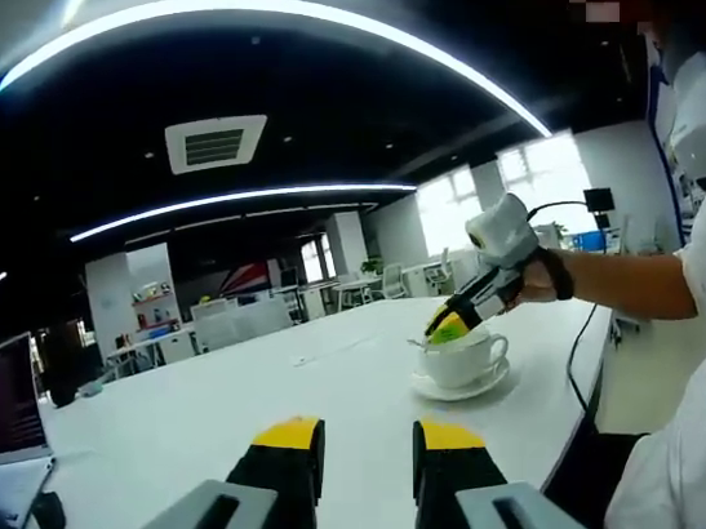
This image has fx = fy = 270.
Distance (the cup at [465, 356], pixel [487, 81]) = 9.9 feet
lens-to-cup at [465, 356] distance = 1.0 feet
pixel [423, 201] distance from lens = 18.7 feet
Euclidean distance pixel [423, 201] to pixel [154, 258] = 17.5 feet
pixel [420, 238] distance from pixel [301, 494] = 19.1 feet
